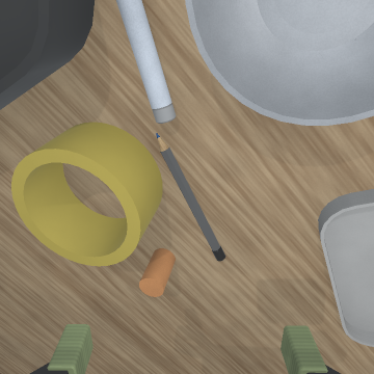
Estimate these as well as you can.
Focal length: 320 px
(1) I'd like the distance from the camera to the pencil seen at x=190, y=198. Answer in a sentence.
Solution: In camera coordinates, the pencil seen at x=190, y=198 has a depth of 9.1 in.
(2) For the spot at pixel x=329, y=365 and the marker seen at x=147, y=58, which is farther from the camera? Answer in a sentence.
Solution: Between the spot at pixel x=329, y=365 and the marker seen at x=147, y=58, the one lying at greater depth is the spot at pixel x=329, y=365.
(3) The spot at pixel x=307, y=180 is how far from the camera? Answer in a sentence.
Solution: The estimated depth of the spot at pixel x=307, y=180 from the camera is 8.3 in.
(4) What's the camera depth reading for the spot at pixel x=92, y=221? Answer in a sentence.
Solution: In camera coordinates, the spot at pixel x=92, y=221 has a depth of 10.3 in.
(5) Which is the closer of the two, the spot at pixel x=136, y=220 or the cylinder seen at x=157, y=272? Answer in a sentence.
Solution: Of the spot at pixel x=136, y=220 and the cylinder seen at x=157, y=272, the camera is closer to the spot at pixel x=136, y=220.
(6) Which is at less depth: the spot at pixel x=22, y=208 or the spot at pixel x=85, y=22? Answer in a sentence.
Solution: The nearer to the camera, of the spot at pixel x=22, y=208 and the spot at pixel x=85, y=22, is the spot at pixel x=85, y=22.
(7) Range to the spot at pixel x=343, y=221? Answer in a sentence.
Solution: The depth of the spot at pixel x=343, y=221 is 8.5 in.
(8) Please give distance of the marker seen at x=147, y=58 from the cylinder seen at x=157, y=272. Reply in plain English.
Solution: Straight-line distance, the marker seen at x=147, y=58 to the cylinder seen at x=157, y=272: 6.2 in.
